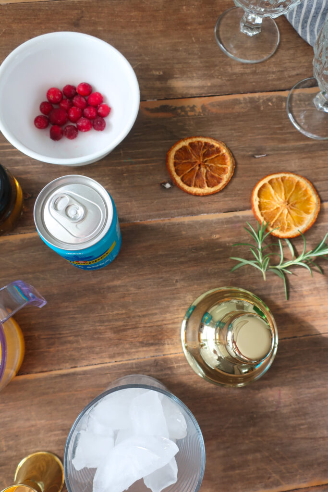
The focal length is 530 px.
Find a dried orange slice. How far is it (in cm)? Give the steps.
Pixel: (285, 203)
Endpoints: (254, 187), (315, 219)
Span in the image = √((315 - 254)² + (219 - 187)²) = 69 px
Real span ≈ 6.0 cm
Depth = focal length × real span / span in the image = 530 × 6.0 / 69 = 46.1 cm
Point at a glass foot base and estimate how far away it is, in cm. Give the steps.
Pixel: (244, 41)
Endpoints: (215, 26), (275, 49)
Span in the image = √((275 - 215)² + (49 - 26)²) = 64 px
Real span ≈ 6.0 cm
Depth = focal length × real span / span in the image = 530 × 6.0 / 64 = 49.7 cm
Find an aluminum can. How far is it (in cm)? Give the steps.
Pixel: (78, 221)
Endpoints: (52, 181), (107, 264)
Span in the image = √((107 - 52)² + (264 - 181)²) = 100 px
Real span ≈ 7.0 cm
Depth = focal length × real span / span in the image = 530 × 7.0 / 100 = 37.1 cm
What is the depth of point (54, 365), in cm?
44.7
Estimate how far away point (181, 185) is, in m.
0.466
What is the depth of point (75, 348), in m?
0.450
